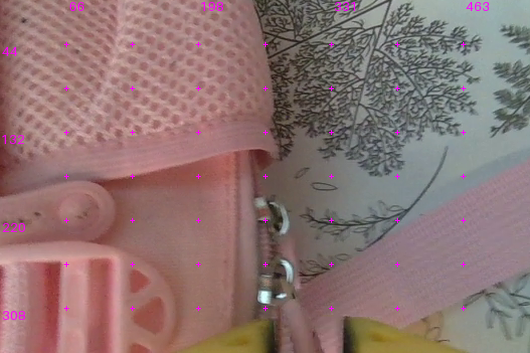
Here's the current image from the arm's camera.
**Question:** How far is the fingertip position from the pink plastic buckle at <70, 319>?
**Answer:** 5.1 centimeters

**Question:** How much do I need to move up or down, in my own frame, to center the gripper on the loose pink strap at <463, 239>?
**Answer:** up 0.8 centimeters

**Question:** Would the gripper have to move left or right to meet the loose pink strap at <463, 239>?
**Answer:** right

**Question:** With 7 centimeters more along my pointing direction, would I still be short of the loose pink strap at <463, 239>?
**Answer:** no

